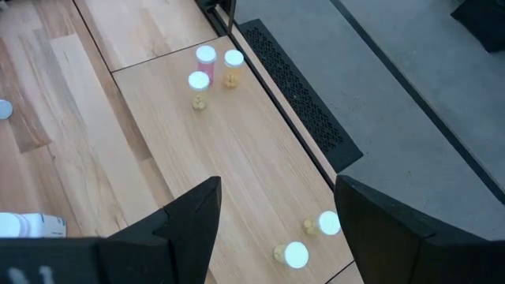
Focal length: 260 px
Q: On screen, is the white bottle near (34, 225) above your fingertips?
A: no
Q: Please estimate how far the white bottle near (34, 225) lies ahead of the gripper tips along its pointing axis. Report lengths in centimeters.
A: 12.9 centimeters
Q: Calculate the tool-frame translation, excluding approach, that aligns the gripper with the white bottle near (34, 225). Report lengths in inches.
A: 9.9 inches to the left, 4.9 inches down
